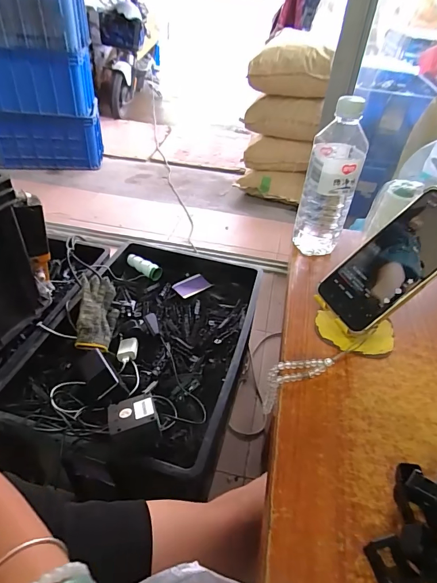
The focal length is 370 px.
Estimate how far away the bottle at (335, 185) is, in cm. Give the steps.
Opposite edges: (354, 96), (309, 256)
Physical span ≈ 23.0 cm
Span in the image = sqrt((354 - 309)^2 + (256 - 96)^2) = 166 px
Distance = focal length * physical span / span in the image = 370 * 23.0 / 166 = 51.3 cm
